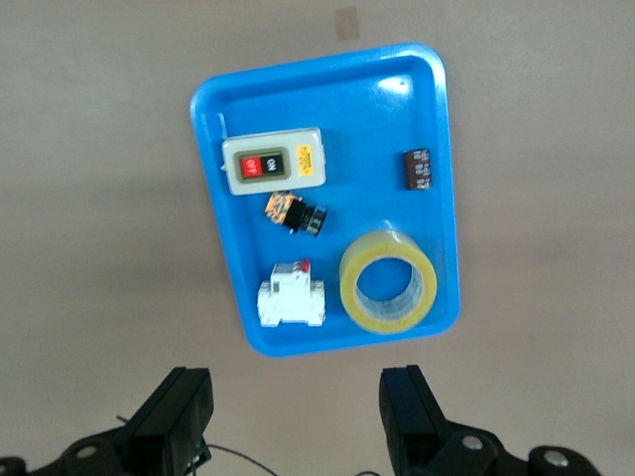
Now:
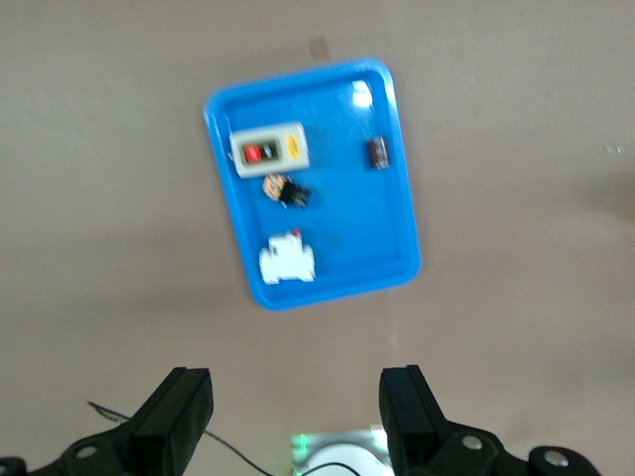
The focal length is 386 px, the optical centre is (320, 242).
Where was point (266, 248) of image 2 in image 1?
[265, 282]
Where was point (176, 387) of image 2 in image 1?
on the gripper
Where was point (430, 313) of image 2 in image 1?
[465, 367]
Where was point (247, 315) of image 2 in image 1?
[241, 357]
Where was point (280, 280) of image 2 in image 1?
[280, 322]
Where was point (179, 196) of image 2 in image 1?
[158, 211]
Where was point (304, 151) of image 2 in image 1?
[319, 165]
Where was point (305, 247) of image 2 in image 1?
[314, 283]
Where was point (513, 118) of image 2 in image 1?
[602, 130]
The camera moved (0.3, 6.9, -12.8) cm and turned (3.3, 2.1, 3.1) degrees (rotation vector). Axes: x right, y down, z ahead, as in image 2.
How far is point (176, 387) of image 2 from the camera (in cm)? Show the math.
Match in image 1: it moves with the camera, so can't triangulate
Estimated depth ≈ 16.2 cm
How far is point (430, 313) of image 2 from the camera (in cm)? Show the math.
Match in image 1: (465, 367)
Lens distortion: small
With the camera's turn undone = (465, 367) rotated by (-3.3, -2.1, -3.1) degrees = (459, 382)
Parallax in y = 382 - 313 = 69 px
Pixels from centre = 382 - 242 = 140 px
Depth = (focal length × move down - pixels from centre × move ahead) / parallax = (386 × 6.9 - 140 × (-12.8)) / 69 = (2663.4 - (-1792)) / 69 = 4455.4 / 69 = 64.6 cm
